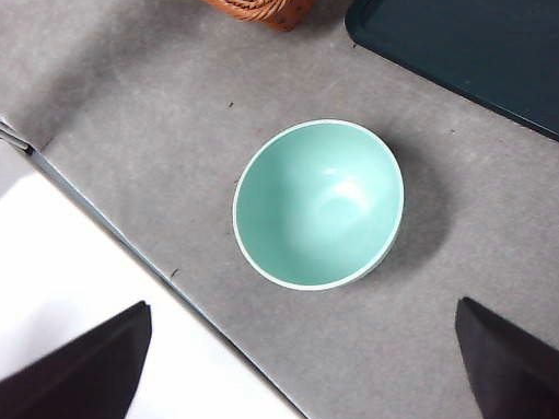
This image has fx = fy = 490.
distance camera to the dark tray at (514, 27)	370 millimeters
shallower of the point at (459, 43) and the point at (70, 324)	The point at (459, 43)
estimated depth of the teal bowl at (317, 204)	386 millimeters
